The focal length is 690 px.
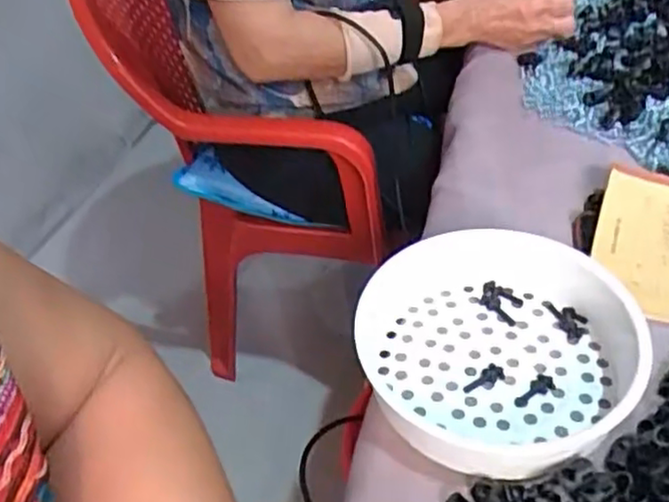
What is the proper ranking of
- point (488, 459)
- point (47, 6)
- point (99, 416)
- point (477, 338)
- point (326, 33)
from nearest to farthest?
1. point (99, 416)
2. point (488, 459)
3. point (477, 338)
4. point (326, 33)
5. point (47, 6)

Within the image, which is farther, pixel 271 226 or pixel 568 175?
pixel 271 226

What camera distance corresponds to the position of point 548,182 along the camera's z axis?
0.595m

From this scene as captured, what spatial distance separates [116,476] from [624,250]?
0.385 metres

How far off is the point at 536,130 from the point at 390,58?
0.164 m

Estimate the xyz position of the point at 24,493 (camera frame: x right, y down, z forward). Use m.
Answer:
(-0.116, 0.091, 0.258)

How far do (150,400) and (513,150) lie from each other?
1.386 ft

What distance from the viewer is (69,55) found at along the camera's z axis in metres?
1.481

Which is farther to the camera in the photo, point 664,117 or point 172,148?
point 172,148

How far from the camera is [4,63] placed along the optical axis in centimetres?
156.1

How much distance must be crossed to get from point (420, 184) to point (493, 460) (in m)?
0.520

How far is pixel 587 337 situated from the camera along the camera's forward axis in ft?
1.474

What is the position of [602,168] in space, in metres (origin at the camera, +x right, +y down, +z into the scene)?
(0.228, -0.070, 0.592)

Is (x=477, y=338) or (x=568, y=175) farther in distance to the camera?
(x=568, y=175)

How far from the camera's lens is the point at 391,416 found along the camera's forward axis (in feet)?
1.373

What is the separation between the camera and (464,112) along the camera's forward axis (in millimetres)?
698

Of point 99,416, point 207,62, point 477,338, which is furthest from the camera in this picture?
point 207,62

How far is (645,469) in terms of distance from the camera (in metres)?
0.363

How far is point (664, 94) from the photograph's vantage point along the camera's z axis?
629mm

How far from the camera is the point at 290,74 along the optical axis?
2.341 feet

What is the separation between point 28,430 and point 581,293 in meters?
0.338

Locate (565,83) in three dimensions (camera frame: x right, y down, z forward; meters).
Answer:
(0.228, -0.166, 0.688)

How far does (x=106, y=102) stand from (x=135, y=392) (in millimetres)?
1295
